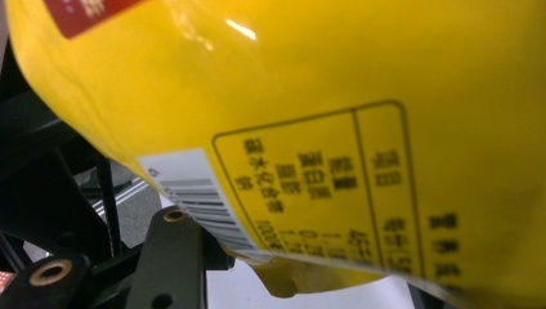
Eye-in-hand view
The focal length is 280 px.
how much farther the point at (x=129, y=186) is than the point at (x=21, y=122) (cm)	104.3
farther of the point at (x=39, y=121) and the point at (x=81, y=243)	point at (x=81, y=243)
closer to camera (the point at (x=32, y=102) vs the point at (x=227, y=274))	point at (x=227, y=274)
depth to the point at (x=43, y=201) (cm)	27.2
